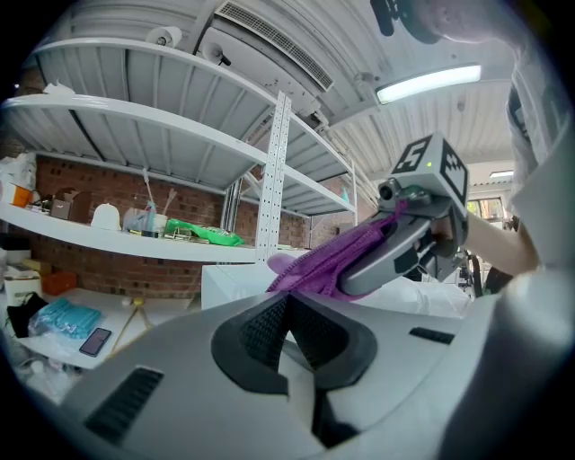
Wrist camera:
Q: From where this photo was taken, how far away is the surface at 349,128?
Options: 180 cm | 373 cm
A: 180 cm
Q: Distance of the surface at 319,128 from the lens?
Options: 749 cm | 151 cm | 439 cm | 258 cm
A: 151 cm
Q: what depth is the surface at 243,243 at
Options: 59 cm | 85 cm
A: 59 cm
